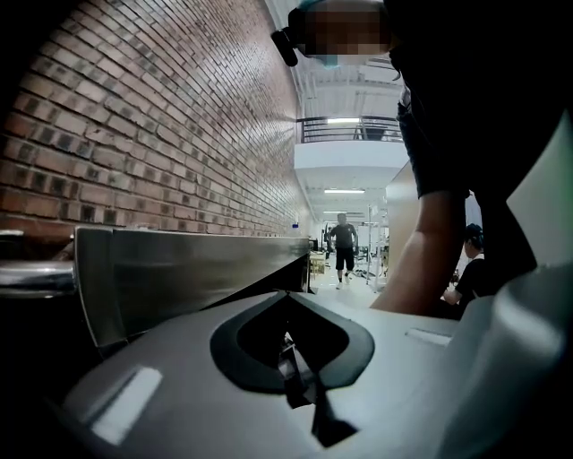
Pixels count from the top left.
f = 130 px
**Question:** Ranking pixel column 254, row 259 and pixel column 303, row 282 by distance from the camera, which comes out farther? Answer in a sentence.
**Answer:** Pixel column 303, row 282 is further.

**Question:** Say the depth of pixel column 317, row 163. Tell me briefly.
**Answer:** 2.57 metres, roughly.

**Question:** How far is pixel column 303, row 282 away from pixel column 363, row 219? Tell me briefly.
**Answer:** 4.38 metres

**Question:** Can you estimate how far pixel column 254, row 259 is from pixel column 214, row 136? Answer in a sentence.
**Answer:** My estimate is 0.83 metres.

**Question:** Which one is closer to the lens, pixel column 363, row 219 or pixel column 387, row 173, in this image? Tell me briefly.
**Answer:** Going with pixel column 387, row 173.

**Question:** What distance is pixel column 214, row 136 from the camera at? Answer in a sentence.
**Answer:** It's about 0.66 metres away.

